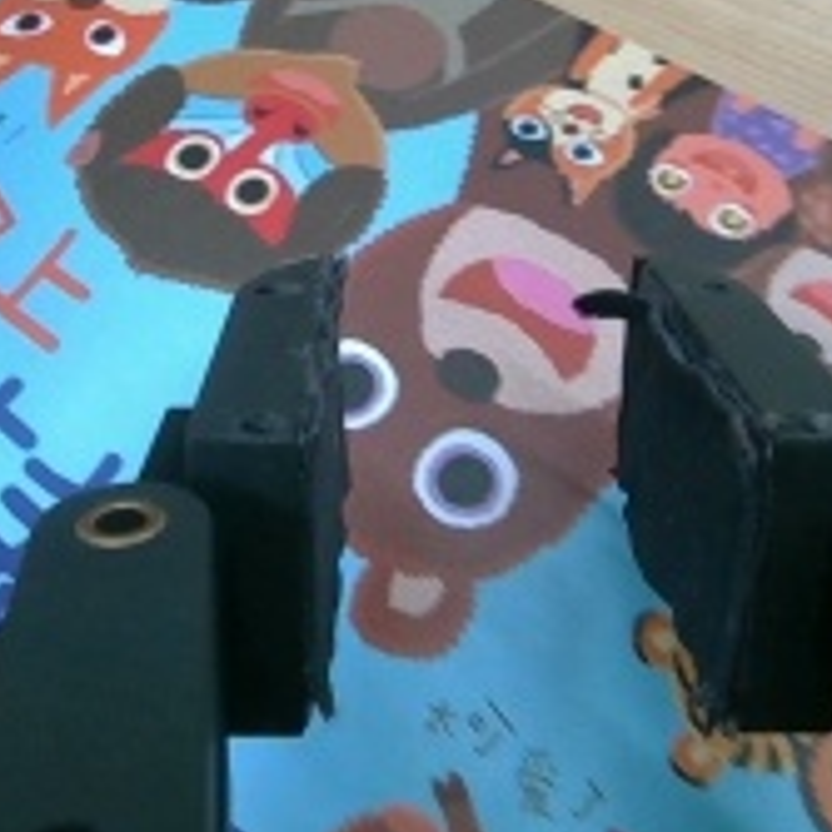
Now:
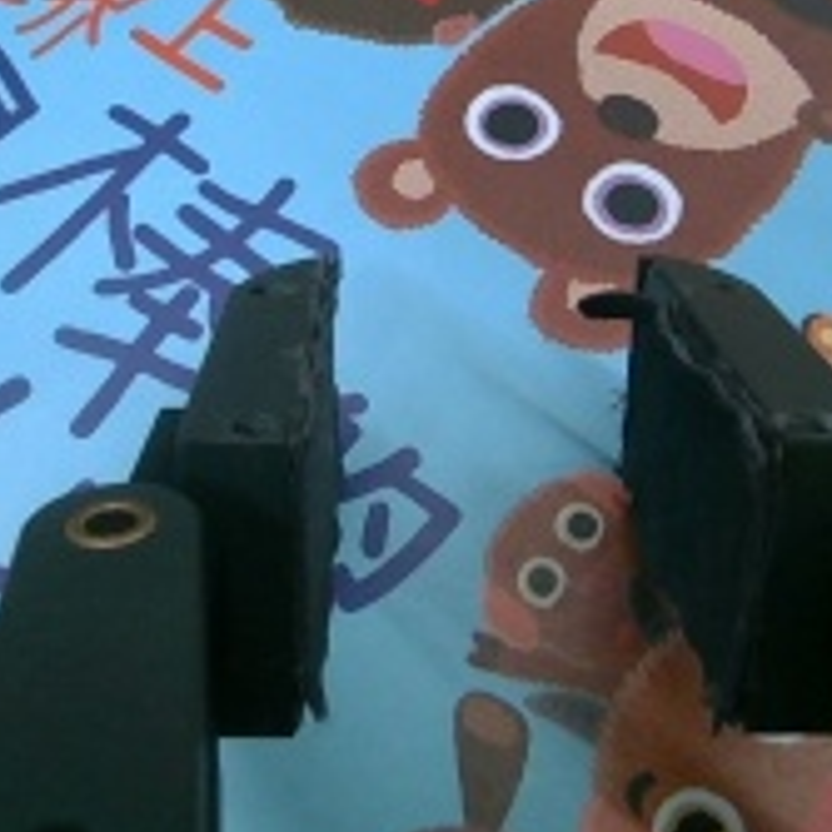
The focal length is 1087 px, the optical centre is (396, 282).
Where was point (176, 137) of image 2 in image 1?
[7, 405]
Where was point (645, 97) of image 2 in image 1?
[487, 350]
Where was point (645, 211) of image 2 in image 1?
[478, 489]
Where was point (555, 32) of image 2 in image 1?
[399, 274]
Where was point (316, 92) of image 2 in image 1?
[151, 350]
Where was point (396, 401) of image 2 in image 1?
hidden
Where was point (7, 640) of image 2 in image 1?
on the gripper
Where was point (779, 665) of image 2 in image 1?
on the gripper
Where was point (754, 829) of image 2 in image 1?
out of view
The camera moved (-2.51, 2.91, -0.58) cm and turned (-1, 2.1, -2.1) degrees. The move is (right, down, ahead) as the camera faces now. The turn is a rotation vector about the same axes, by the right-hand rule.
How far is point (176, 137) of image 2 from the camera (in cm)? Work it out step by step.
In image 1: (7, 405)
Lens distortion: small
With the camera's turn undone = (7, 405) rotated by (1, -2.1, 2.1) degrees = (-42, 372)
Shift in y = 372 − 137 = 235 px
Pixels from centre = 372 − 282 = 90 px
Depth = (focal length × move down − pixels from centre × move ahead) ÷ shift = (1087 × 2.91 − 90 × (-0.58)) ÷ 235 = (3163.17 − (-52.2)) ÷ 235 = 3215.37 ÷ 235 = 13.7 cm
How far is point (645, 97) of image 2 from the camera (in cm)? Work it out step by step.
In image 1: (487, 350)
Lens distortion: small
With the camera's turn undone = (487, 350) rotated by (1, -2.1, 2.1) degrees = (445, 333)
Shift in y = 333 − 97 = 236 px
Pixels from centre = 333 − 282 = 51 px
Depth = (focal length × move down − pixels from centre × move ahead) ÷ shift = (1087 × 2.91 − 51 × (-0.58)) ÷ 236 = (3163.17 − (-29.58)) ÷ 236 = 3192.75 ÷ 236 = 13.5 cm
